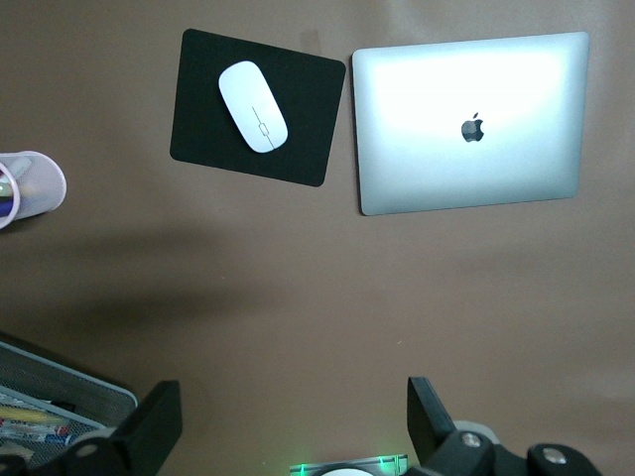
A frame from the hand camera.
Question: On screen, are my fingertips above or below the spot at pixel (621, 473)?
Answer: Above

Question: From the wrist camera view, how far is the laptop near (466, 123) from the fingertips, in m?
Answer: 0.447 m

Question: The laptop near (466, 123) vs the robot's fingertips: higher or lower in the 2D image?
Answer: Higher

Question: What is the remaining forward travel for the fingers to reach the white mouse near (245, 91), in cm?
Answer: 32.3 cm

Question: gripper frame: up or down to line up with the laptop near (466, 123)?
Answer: Up

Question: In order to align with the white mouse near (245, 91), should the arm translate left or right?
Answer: Left

